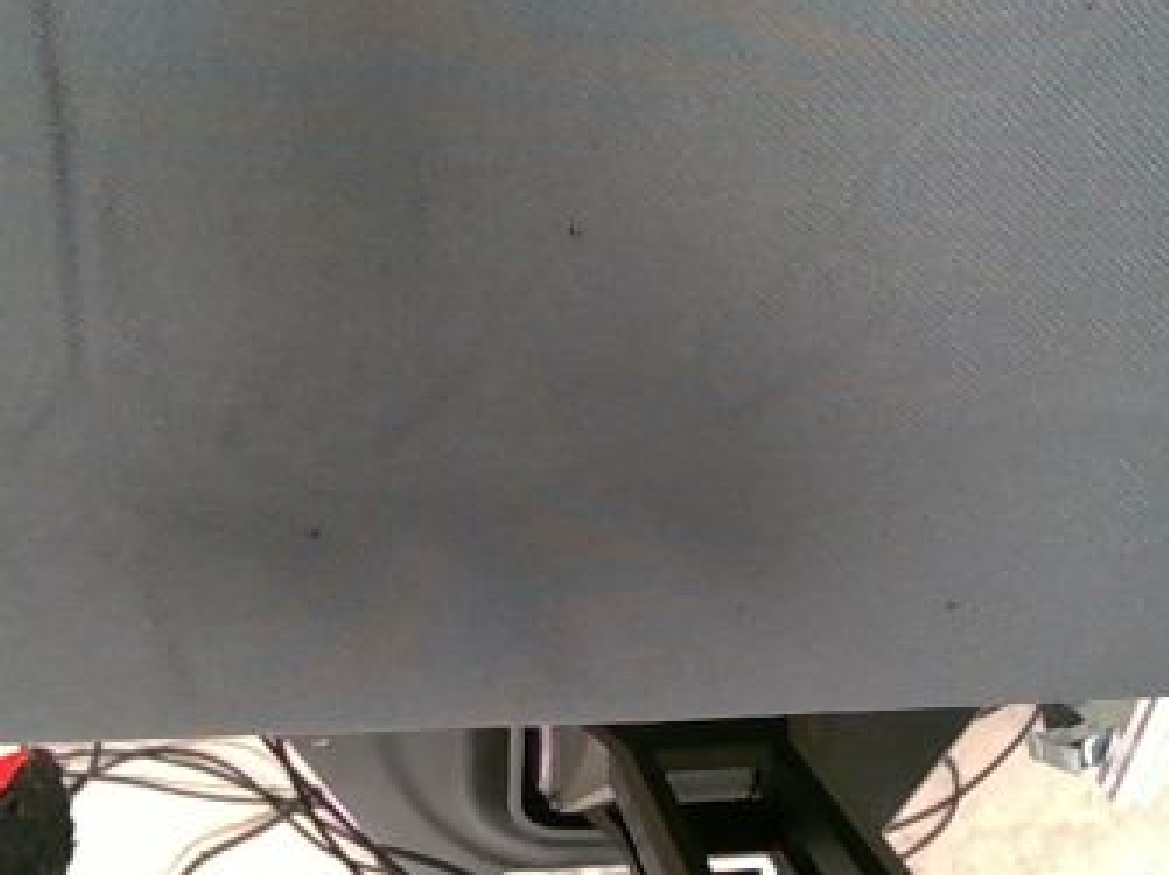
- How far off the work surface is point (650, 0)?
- 0 mm.
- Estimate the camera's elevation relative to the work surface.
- 186 mm.
